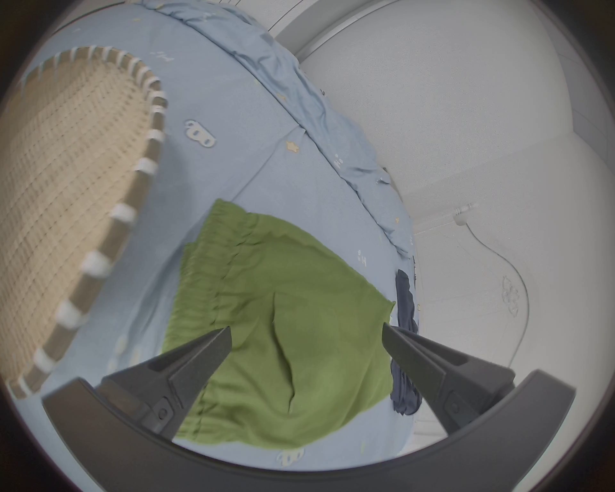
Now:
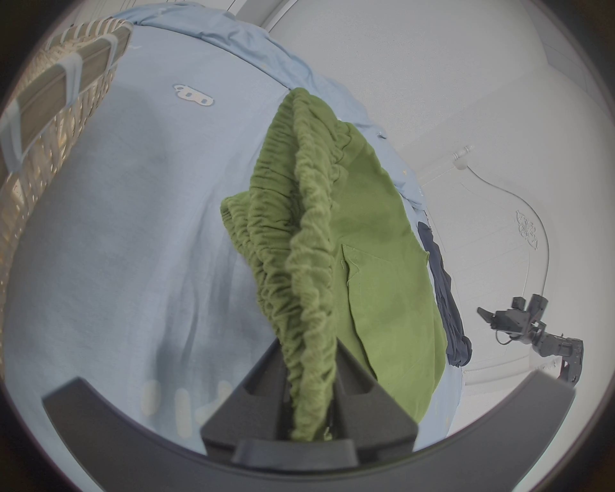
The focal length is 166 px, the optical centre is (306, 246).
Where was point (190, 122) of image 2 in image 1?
[188, 165]
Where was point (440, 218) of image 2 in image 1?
[427, 269]
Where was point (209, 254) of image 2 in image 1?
[175, 274]
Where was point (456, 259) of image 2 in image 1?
[433, 312]
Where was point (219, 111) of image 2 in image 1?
[215, 154]
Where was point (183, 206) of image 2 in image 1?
[166, 238]
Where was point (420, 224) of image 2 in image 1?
[400, 272]
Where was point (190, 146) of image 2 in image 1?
[182, 189]
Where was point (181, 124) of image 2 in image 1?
[180, 166]
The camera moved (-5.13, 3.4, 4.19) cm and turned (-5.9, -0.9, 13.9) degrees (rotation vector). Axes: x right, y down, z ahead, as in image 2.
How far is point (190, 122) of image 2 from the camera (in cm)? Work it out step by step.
In image 1: (188, 165)
Lens distortion: too large to triangulate
Depth by eye ≈ 10.3 cm
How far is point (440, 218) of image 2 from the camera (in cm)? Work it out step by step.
In image 1: (427, 269)
Lens distortion: too large to triangulate
Depth by eye ≈ 89.2 cm
